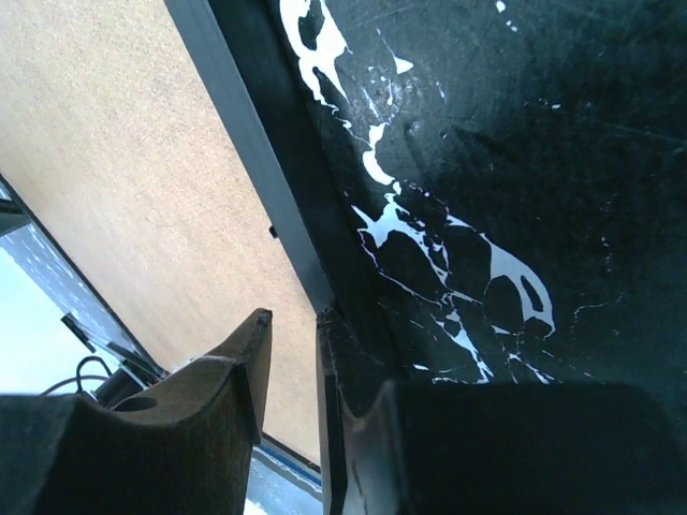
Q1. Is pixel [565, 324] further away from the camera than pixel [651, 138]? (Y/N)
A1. Y

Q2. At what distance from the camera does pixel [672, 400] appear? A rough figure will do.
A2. 4 inches

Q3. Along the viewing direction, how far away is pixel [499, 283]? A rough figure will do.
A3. 5 inches

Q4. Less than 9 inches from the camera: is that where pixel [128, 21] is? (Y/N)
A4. Y

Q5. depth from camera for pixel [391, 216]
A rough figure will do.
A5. 5 inches

